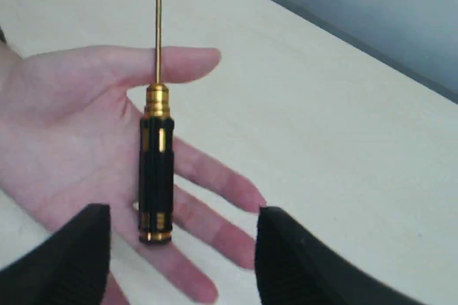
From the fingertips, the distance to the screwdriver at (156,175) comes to 2.8 inches.
